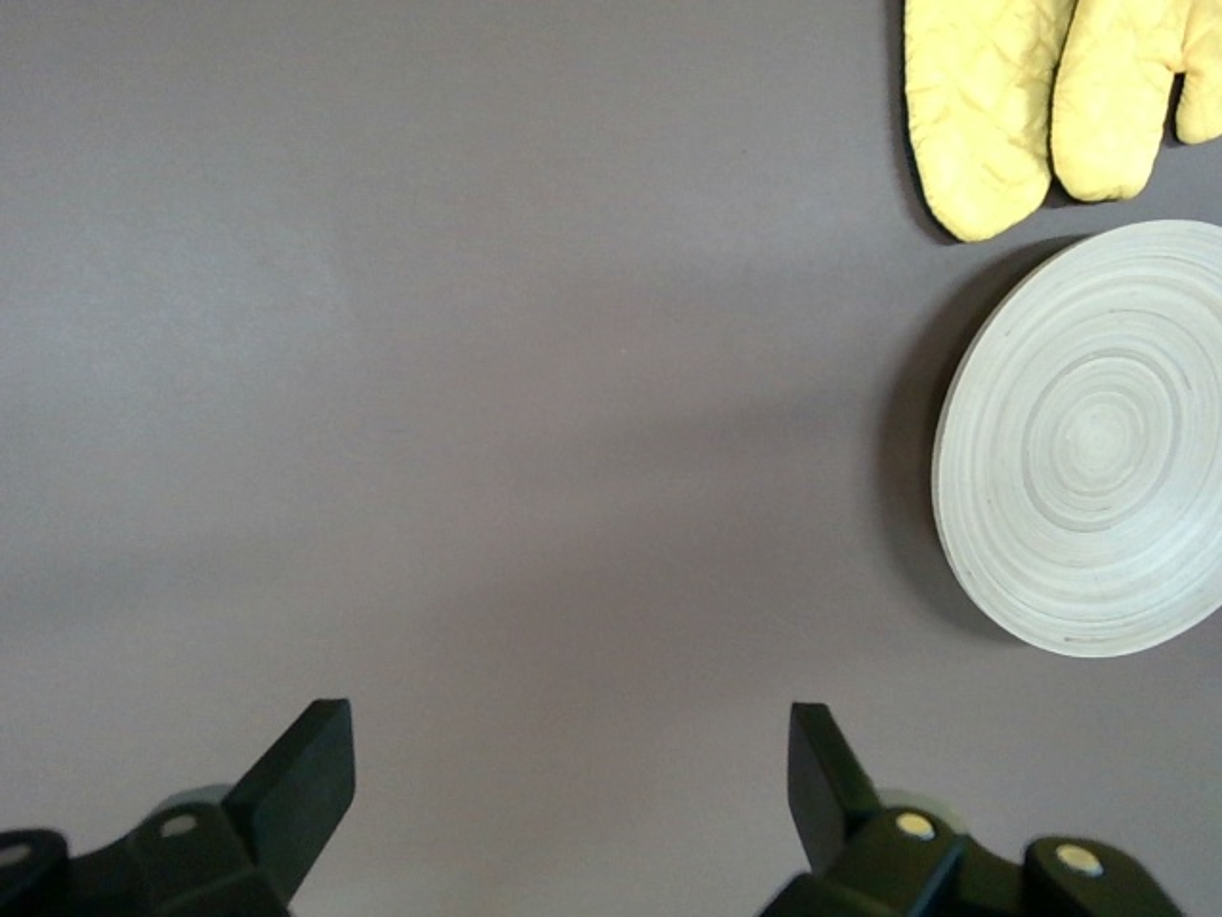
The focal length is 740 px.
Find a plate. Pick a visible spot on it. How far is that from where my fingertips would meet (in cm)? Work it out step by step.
Where the fingertips would meet: pixel (570, 746), depth ~ 16.4 cm
Plate: pixel (1079, 430), depth ~ 52.2 cm
Ahead = object depth - fingertip depth = 52.2 - 16.4 = 35.8 cm
Right of the fingertips ~ 33.9 cm
Down from the fingertips ~ -8.8 cm
Straight-line distance = sqrt(ahead**2 + right**2 + down**2) = sqrt(35.8**2 + 33.9**2 + (-8.8)**2) = 50.1 cm
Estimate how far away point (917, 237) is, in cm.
48.0
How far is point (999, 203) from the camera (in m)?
0.47
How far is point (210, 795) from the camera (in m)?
0.47
